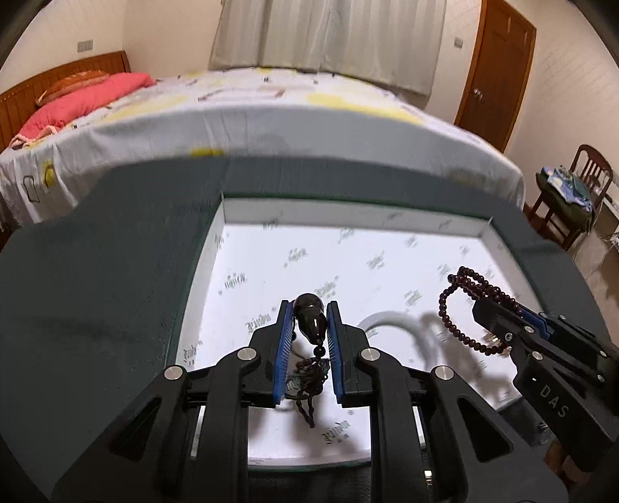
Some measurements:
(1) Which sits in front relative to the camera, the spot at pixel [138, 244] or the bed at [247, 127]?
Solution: the spot at pixel [138, 244]
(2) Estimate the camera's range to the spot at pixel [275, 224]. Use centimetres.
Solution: 23.7 centimetres
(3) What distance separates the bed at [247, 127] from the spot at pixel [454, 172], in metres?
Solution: 0.453 metres
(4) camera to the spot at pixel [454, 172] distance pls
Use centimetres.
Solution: 45.6 centimetres
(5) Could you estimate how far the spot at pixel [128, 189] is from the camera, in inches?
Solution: 10.9 inches
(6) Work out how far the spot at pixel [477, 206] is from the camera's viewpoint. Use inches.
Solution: 14.4 inches
